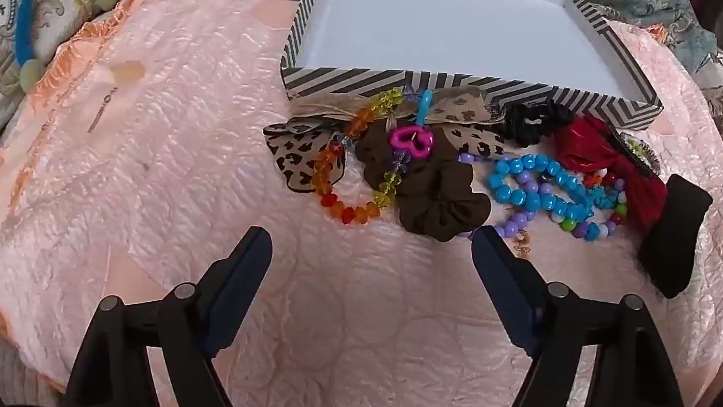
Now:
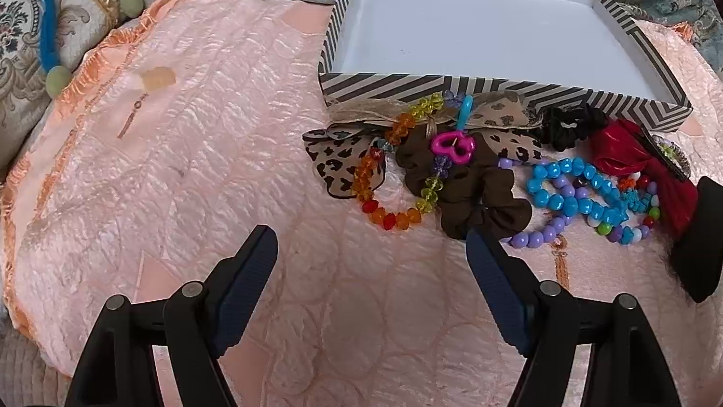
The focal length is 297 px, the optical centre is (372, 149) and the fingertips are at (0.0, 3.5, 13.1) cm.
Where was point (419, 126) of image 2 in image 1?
[379, 121]
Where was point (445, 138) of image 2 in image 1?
[404, 133]
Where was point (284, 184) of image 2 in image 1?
[245, 178]
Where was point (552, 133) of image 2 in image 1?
[515, 128]
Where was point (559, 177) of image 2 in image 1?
[522, 173]
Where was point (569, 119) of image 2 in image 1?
[534, 115]
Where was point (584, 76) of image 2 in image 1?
[550, 73]
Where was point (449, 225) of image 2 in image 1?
[408, 219]
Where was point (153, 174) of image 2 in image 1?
[119, 168]
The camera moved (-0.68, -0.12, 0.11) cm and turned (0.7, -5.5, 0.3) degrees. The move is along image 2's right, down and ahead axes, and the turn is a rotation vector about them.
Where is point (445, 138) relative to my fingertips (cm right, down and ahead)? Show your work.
Same point in image 1: (404, 133)
Lens distortion: too large to triangulate
Depth by eye ~ 15.5 cm
Right of the camera = (x - centre x) * depth / focal length = (445 - 372) * 15.5 / 297 = 3.8 cm
Down from the camera = (y - centre y) * depth / focal length = (138 - 149) * 15.5 / 297 = -0.6 cm
From the fingertips = (right, down, depth) - fingertips = (3.8, -0.6, 15.5) - (0.0, 3.5, 13.1) = (3.8, -4.1, 2.4) cm
If I closed now, would that point be between the fingertips? no
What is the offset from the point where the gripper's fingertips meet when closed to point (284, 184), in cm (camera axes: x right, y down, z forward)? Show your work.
Same point in image 1: (245, 178)
Lens distortion: small
Without the rotation = (245, 178) rotated by (-0.7, 5.5, -0.3) degrees = (278, 181)
Shift in x = 278 - 284 = -6 px, too small to triangulate
Depth by eye ~ 16.6 cm
Right of the camera ~ -5.1 cm
Down from the camera ~ 2.0 cm
From the fingertips = (right, down, depth) - fingertips = (-5.1, 2.0, 16.6) - (0.0, 3.5, 13.1) = (-5.1, -1.5, 3.5) cm
If I closed now, would that point be between the fingertips? no
